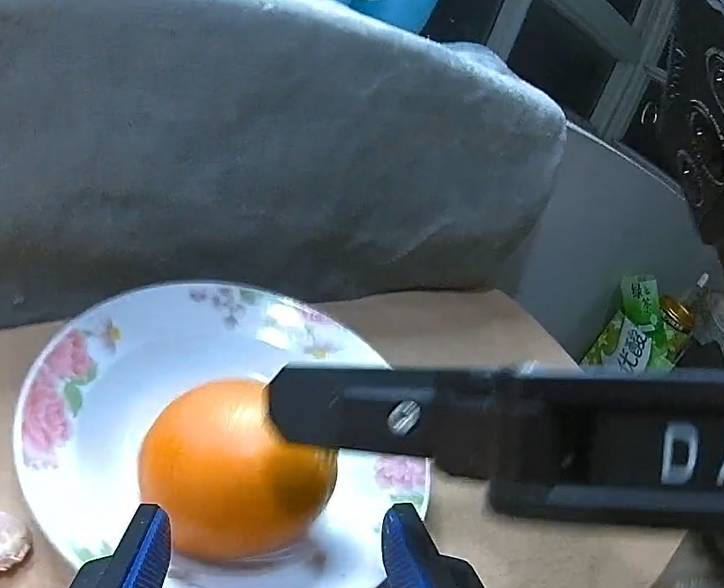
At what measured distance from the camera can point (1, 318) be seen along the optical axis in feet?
0.708

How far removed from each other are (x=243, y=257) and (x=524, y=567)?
0.230m

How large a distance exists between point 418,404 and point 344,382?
0.019 meters

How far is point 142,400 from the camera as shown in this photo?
0.207 metres

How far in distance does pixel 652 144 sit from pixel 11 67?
2034 mm

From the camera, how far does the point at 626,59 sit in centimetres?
151.7

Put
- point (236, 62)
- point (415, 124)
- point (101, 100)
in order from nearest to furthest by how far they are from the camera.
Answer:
point (101, 100) < point (236, 62) < point (415, 124)

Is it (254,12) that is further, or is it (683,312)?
(683,312)

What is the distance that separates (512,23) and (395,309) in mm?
1222

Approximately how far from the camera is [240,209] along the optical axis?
263 millimetres

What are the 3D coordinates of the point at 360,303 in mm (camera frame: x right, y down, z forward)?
(-1, 7, 357)

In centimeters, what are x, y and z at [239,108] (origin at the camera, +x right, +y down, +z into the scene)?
(-5.5, -9.1, 22.5)

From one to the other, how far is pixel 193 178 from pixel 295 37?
0.087 m

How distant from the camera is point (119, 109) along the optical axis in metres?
0.192

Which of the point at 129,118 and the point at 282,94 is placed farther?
the point at 282,94

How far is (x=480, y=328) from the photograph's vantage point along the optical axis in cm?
38.1

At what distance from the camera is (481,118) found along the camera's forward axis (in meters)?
0.310

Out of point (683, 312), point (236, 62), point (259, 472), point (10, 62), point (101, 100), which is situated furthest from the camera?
point (683, 312)

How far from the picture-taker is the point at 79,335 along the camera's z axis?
0.200m

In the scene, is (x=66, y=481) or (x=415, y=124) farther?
(x=415, y=124)

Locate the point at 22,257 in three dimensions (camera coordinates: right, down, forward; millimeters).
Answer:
(-163, -25, 204)

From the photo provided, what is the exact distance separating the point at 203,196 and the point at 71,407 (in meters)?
0.124

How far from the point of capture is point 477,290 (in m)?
0.432
